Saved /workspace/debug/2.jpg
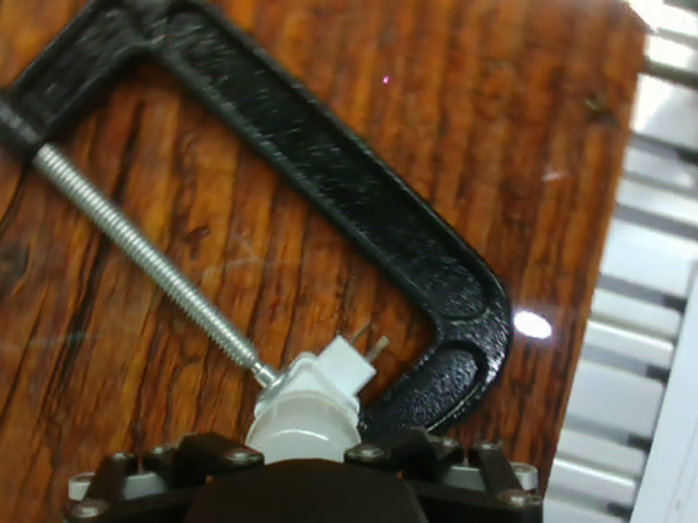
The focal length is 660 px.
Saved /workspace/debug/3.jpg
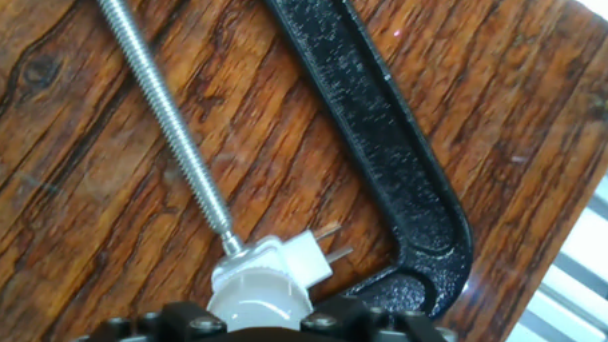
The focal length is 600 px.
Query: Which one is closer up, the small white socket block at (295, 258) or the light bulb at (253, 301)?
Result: light bulb
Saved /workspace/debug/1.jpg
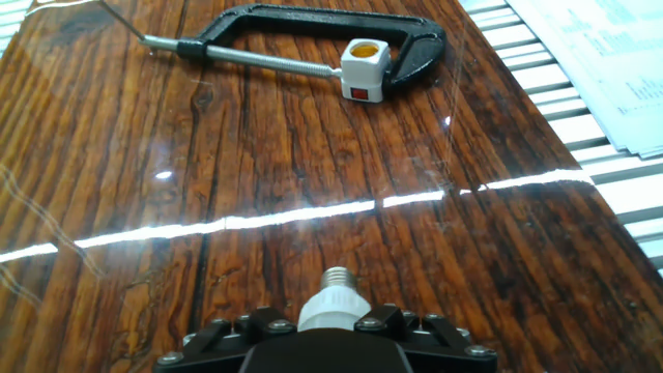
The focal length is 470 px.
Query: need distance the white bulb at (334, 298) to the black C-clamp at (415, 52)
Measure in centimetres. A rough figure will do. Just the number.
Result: 31
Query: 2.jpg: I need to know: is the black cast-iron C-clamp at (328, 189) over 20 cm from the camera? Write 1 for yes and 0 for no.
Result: 1
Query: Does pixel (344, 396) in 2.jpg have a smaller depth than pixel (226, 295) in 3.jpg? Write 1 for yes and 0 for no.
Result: 0
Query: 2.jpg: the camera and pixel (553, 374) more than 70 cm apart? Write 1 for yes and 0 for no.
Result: 0
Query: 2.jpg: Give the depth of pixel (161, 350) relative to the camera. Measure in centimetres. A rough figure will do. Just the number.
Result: 36
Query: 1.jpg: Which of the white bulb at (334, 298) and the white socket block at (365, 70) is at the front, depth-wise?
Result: white bulb
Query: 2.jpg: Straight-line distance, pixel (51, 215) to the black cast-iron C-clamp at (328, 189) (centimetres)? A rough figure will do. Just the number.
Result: 15
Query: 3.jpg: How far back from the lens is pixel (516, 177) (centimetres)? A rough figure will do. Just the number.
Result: 36
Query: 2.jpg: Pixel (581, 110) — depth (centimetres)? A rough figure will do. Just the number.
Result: 37
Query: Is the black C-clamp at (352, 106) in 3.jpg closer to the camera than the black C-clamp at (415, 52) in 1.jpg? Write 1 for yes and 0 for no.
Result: 1
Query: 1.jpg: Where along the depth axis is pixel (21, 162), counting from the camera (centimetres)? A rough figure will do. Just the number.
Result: 48
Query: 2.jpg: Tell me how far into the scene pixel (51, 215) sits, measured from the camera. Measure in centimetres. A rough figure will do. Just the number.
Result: 35
